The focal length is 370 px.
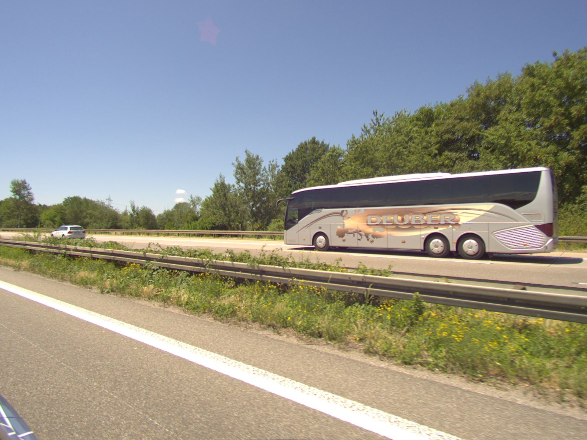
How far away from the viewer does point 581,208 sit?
12787mm

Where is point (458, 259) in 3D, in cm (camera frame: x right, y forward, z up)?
(683, 1530, -157)

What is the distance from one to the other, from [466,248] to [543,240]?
2.61 metres

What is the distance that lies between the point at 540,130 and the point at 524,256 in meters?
15.9

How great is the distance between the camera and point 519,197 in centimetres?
1392

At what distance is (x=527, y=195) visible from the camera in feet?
45.2

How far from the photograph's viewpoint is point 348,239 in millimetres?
18551

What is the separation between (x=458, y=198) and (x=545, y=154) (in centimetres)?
1253

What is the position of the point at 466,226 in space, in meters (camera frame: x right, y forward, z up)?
(7.05, 15.07, -0.27)

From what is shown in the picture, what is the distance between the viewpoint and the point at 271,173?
42.4m

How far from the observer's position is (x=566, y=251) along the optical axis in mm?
13058

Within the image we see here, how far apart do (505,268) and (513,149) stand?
16.0 metres

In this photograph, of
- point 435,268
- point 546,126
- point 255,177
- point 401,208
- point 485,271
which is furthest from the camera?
point 255,177

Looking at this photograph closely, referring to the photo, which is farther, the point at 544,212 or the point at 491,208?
the point at 491,208

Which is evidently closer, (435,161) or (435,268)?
(435,268)

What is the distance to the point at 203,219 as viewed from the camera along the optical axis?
45087 millimetres

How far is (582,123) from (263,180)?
28.1m

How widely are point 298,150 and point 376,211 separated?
50.1 meters

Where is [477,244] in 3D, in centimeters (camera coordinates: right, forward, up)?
(740, 1485, -97)

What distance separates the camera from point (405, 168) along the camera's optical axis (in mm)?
28901

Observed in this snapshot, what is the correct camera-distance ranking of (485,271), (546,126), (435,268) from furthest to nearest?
(546,126) → (435,268) → (485,271)

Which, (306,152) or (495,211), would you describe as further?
(306,152)

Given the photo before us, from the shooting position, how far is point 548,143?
24382 mm
